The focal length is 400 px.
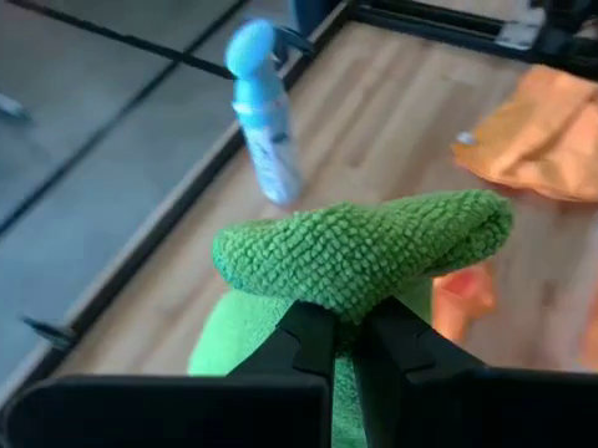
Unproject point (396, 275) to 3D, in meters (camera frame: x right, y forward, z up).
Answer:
(0.021, 0.088, -0.011)

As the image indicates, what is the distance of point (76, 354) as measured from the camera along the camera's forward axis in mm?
500

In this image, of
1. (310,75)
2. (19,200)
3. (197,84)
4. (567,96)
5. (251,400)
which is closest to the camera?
(251,400)

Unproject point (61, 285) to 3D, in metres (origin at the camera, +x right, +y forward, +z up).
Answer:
(-0.920, 1.568, -0.239)

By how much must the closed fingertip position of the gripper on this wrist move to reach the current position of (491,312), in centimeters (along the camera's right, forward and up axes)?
(21.5, 36.0, -8.5)

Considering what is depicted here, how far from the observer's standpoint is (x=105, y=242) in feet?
5.414

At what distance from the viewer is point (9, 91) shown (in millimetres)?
2250

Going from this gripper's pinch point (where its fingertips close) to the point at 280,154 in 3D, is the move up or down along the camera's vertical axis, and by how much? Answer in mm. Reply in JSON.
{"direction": "up", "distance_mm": 105}

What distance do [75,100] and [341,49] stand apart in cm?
190.0

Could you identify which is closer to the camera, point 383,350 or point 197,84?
point 383,350

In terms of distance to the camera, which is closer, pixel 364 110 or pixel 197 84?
pixel 364 110

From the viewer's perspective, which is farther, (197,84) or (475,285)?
(197,84)

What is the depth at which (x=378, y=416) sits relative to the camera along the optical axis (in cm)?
7.1

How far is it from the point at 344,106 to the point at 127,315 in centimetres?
45.8

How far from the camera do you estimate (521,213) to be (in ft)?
1.748

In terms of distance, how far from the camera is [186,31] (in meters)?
2.346

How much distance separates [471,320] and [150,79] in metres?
2.154

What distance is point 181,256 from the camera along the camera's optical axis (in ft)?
1.824

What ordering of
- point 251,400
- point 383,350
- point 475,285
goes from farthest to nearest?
point 475,285
point 383,350
point 251,400

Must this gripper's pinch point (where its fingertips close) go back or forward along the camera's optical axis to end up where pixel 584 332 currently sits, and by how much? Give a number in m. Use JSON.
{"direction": "forward", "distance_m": 0.225}

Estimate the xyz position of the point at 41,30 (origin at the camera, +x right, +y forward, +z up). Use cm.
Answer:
(-160.2, 252.7, 120.8)

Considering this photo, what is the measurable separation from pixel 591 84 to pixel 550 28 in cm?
12.4

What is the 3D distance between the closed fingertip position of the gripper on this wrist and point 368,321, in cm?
3.0

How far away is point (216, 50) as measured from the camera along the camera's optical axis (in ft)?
7.302

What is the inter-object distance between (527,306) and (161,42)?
94.90 inches

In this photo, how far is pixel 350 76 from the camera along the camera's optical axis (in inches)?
28.00

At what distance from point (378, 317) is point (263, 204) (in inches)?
20.27
